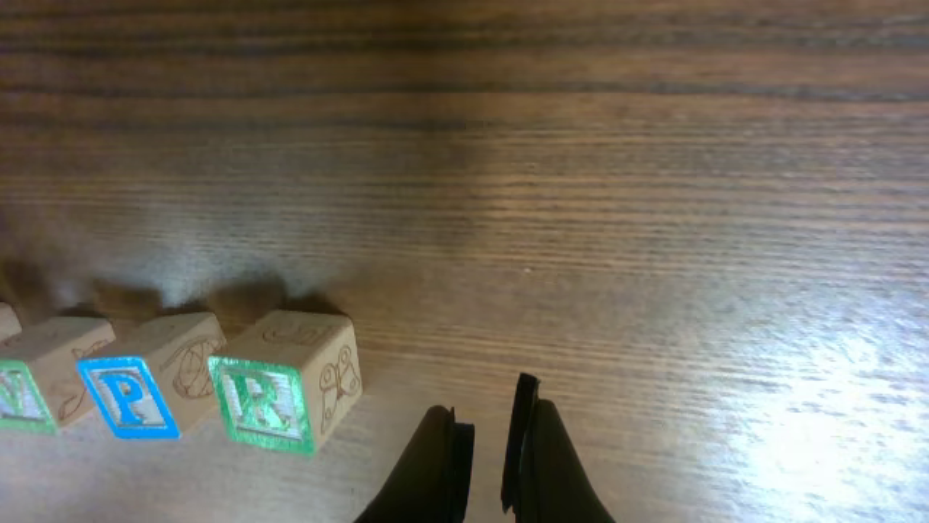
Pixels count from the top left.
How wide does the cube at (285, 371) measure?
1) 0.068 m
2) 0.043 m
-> 2
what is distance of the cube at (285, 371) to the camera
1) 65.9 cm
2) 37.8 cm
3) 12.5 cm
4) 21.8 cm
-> 3
